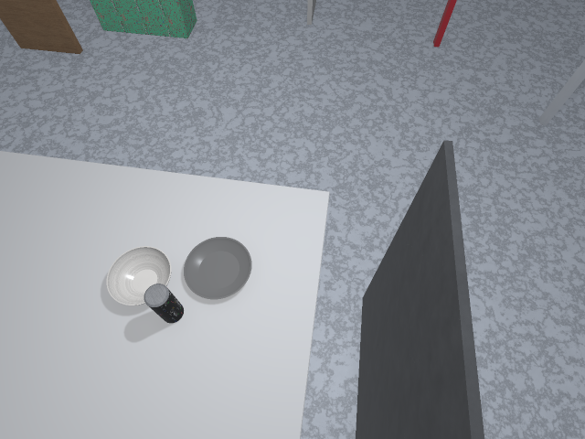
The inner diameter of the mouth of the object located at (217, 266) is 0.166 metres.
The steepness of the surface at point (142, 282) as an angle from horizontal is 0°.
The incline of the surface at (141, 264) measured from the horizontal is 32°.
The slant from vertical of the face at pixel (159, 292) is 90°.
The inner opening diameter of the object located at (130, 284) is 0.151 metres.
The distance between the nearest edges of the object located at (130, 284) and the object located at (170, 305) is 0.015 metres.
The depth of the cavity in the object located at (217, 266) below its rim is 0.018 metres.
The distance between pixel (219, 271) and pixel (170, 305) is 0.174 metres.
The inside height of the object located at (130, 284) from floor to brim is 0.041 metres.
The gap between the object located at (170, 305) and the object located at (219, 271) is 0.038 metres.
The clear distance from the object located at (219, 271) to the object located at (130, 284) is 0.031 metres.
